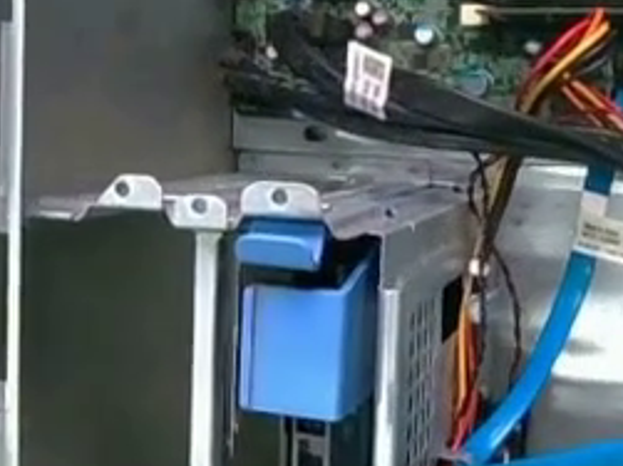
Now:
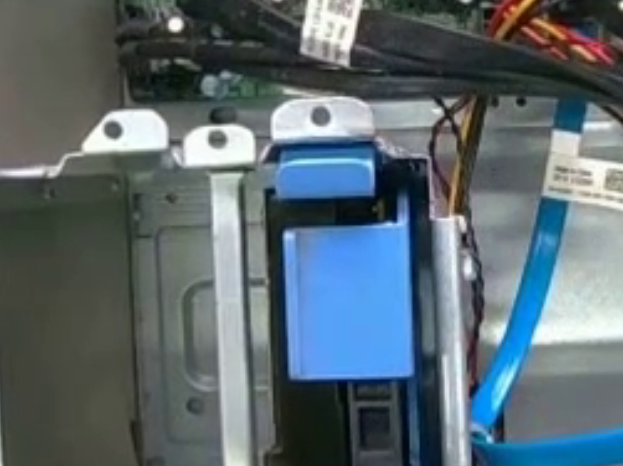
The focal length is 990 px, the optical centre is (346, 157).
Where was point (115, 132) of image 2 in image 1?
[123, 191]
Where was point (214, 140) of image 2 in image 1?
[197, 206]
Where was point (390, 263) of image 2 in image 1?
[329, 325]
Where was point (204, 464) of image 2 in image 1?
hidden
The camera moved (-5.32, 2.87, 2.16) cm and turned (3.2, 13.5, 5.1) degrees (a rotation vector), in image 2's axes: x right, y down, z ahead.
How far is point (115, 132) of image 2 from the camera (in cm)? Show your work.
Match in image 1: (123, 191)
Lens distortion: small
Without the rotation = (123, 191) rotated by (-3.2, -13.5, -5.1) degrees = (-135, 285)
Shift in x = -135 - 115 = -250 px
Pixels from centre = -135 - 346 = -481 px
Depth = (focal length * move right - pixels from centre * move ahead) / shift = (990 * (-5.32) - (-481) * 2.16) / (-250) = (-5266.8 - (-1038.96)) / (-250) = -4227.84 / (-250) = 16.9 cm
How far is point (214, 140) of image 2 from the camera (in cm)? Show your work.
Match in image 1: (197, 206)
Lens distortion: small
Without the rotation = (197, 206) rotated by (-3.2, -13.5, -5.1) degrees = (-48, 292)
Shift in x = -48 - 214 = -262 px
Pixels from centre = -48 - 346 = -394 px
Depth = (focal length * move right - pixels from centre * move ahead) / shift = (990 * (-5.32) - (-394) * 2.16) / (-262) = (-5266.8 - (-851.04)) / (-262) = -4415.76 / (-262) = 16.9 cm
